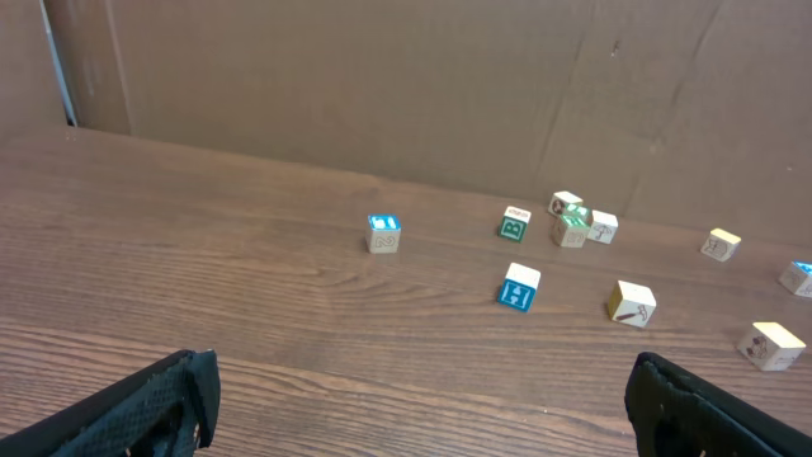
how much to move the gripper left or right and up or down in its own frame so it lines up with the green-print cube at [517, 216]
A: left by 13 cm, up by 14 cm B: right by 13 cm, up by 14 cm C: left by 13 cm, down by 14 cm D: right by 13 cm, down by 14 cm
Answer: D: right by 13 cm, down by 14 cm
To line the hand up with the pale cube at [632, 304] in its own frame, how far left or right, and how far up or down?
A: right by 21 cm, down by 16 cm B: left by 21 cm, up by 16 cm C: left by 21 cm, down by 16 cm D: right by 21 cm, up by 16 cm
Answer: A: right by 21 cm, down by 16 cm
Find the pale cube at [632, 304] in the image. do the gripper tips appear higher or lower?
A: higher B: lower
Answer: B: lower
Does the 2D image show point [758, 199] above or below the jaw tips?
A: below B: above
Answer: B: above
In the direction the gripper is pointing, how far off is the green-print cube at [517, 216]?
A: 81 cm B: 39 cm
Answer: B: 39 cm
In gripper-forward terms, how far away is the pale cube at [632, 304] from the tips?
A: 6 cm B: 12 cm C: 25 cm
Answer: C: 25 cm
